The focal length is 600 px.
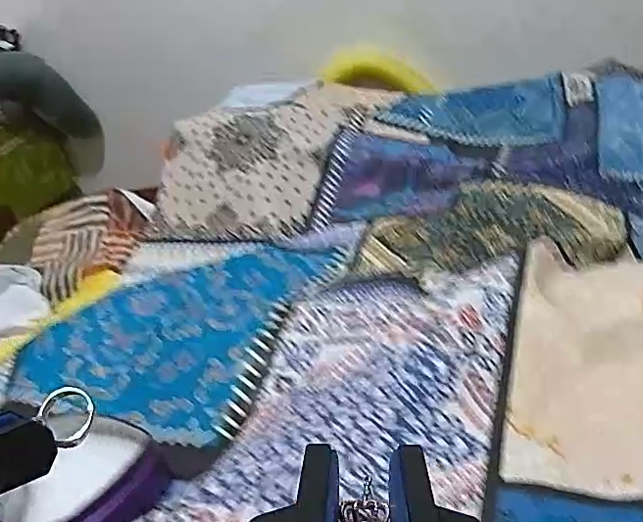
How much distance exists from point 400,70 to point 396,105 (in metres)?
0.729

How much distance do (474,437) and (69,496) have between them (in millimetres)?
221

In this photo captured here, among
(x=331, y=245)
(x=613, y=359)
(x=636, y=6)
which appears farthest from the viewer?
(x=636, y=6)

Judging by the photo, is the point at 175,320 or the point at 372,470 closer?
the point at 372,470

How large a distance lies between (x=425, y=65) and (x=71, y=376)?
4.284 feet

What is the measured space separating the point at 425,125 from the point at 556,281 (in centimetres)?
47.6

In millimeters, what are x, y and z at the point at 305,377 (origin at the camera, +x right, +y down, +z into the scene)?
(-10, 72, 372)

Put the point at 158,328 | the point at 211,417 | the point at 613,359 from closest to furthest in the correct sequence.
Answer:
the point at 613,359, the point at 211,417, the point at 158,328

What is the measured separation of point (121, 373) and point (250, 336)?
0.103 metres

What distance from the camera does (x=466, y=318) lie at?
12.68 inches

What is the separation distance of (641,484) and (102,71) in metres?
1.843

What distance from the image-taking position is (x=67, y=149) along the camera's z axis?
1893 mm

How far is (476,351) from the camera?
308 millimetres

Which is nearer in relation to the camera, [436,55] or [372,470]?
[372,470]

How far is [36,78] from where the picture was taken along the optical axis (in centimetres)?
159.1

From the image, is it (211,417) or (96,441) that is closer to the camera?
(96,441)

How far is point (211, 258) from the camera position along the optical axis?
69.0cm

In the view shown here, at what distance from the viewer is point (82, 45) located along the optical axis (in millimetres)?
1697

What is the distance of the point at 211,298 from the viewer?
494 millimetres

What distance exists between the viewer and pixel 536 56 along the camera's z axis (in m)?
1.396

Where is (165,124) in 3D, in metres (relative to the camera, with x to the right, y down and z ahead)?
(-0.477, -0.420, 1.781)

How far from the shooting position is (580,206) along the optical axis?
1.716 feet

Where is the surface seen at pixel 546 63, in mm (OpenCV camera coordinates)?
(557, -509, 1398)
